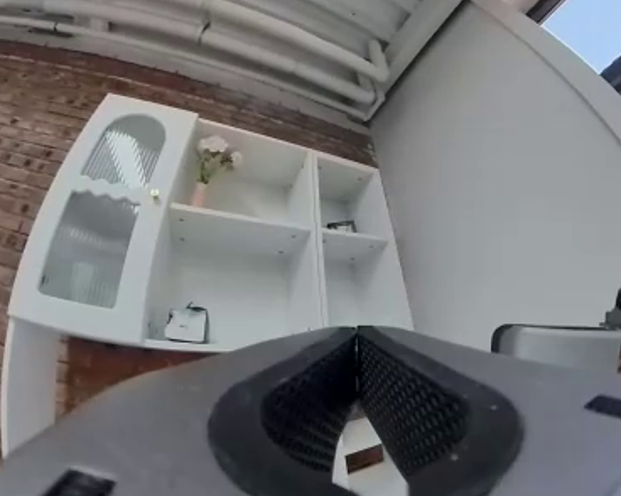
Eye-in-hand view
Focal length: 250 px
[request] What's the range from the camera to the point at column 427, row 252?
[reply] 1.114 metres
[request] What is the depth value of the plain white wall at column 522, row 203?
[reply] 0.706 metres
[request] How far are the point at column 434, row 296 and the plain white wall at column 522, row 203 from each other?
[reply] 0.544 metres
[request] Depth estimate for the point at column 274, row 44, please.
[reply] 1.109 metres
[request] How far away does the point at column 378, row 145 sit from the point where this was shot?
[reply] 1.549 metres
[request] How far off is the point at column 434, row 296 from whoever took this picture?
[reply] 1.055 metres
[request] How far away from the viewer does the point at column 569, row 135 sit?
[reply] 0.523 metres
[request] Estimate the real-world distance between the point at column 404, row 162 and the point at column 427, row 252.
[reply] 0.551 metres
